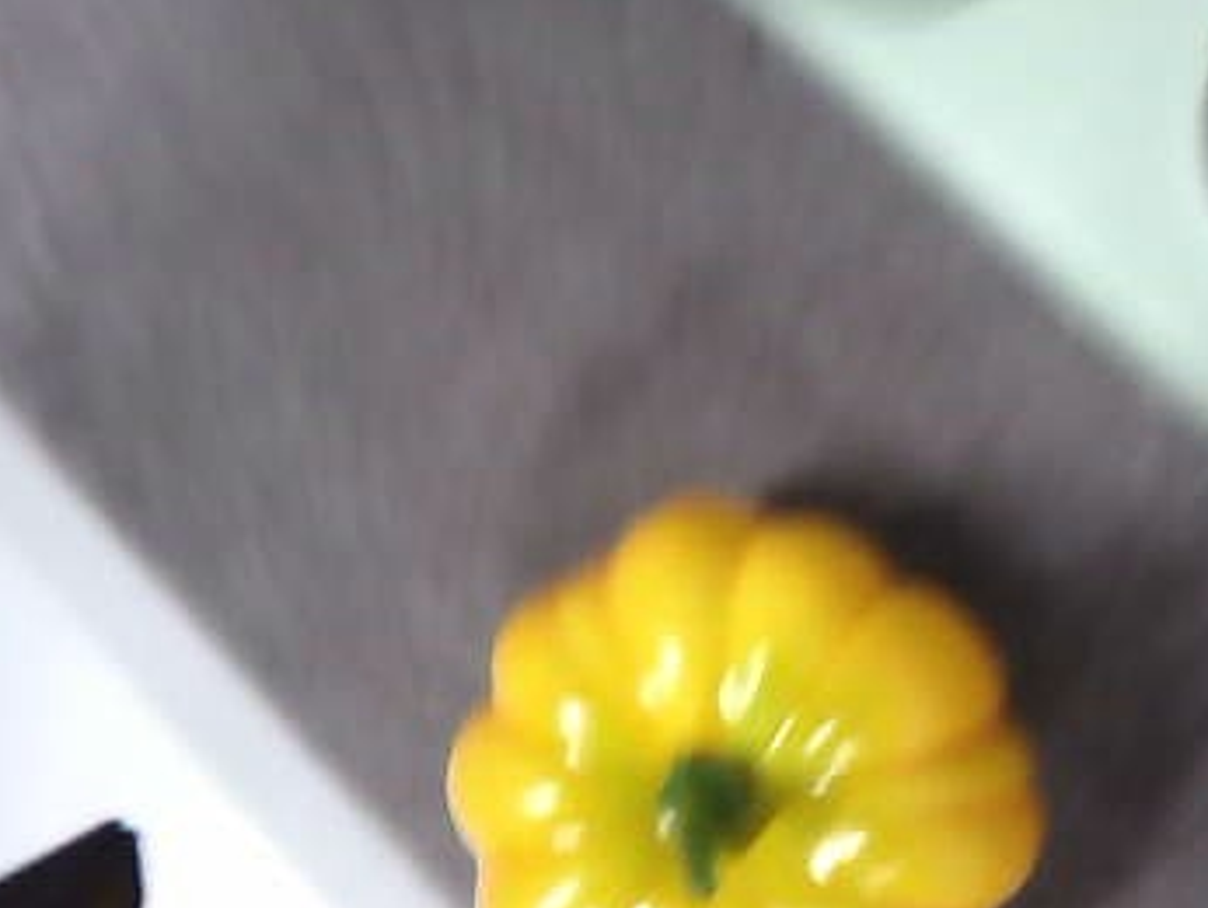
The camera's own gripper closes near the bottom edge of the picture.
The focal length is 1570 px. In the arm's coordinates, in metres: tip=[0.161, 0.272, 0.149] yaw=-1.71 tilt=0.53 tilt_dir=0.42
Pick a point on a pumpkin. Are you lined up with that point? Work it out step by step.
Pumpkin: at (741, 791)
Going straight down, the gripper lands at: (916, 763)
Error right in the image ≈ -0.023 m
Error up in the image ≈ -0.004 m
Image right, in the arm's axes = (cos(yaw), sin(yaw)) = (cos(-1.71), sin(-1.71)) = (-0.139, -0.990)
Image up, in the arm's axes = (-sin(yaw), cos(yaw)) = (0.990, -0.139)
Move = error right · image right + error up · image up = -0.023 · (-0.139, -0.990) + (-0.004) · (0.990, -0.139) = (-0.001, 0.023) m
Target = tip + move = (0.161, 0.272) + (-0.001, 0.023) = (0.160, 0.295) m
Distance to move = √((-0.001)² + 0.023²) = 0.023 m
Lined up (within 0.02 m)? 0.023 ≥ 0.02, so no
